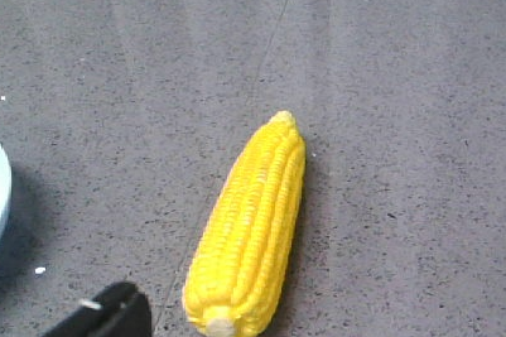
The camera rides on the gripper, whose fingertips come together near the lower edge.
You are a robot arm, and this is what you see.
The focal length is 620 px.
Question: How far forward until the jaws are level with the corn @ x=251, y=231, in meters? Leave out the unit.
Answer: 0.194

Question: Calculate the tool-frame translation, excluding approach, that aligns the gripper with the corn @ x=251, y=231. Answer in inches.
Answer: left: 2.1 / down: 3.3

